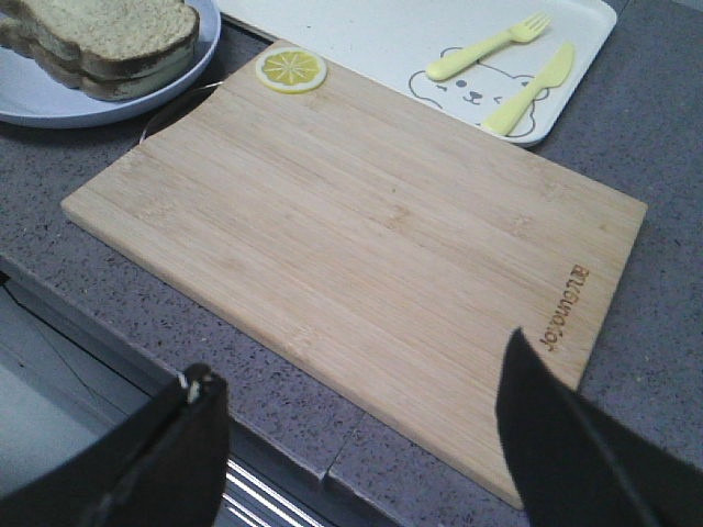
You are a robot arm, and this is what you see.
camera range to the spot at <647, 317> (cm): 35.7
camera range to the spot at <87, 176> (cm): 39.0
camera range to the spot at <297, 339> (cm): 31.2
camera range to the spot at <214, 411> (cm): 10.7
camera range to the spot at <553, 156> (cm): 44.3
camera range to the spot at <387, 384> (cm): 29.9
